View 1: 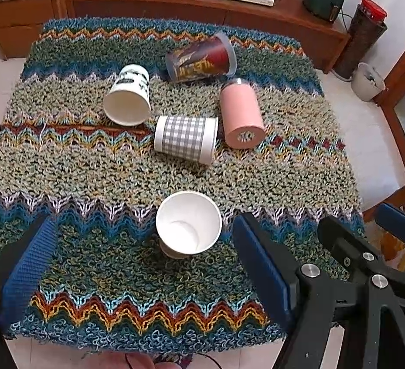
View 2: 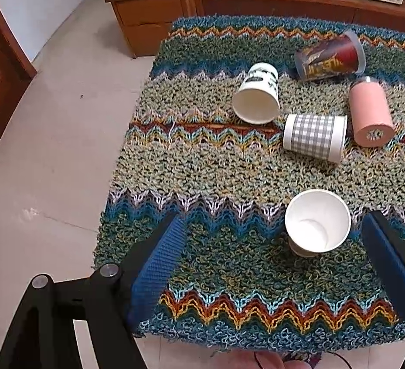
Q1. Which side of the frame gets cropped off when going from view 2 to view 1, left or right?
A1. Left.

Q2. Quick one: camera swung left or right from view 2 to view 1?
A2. Right.

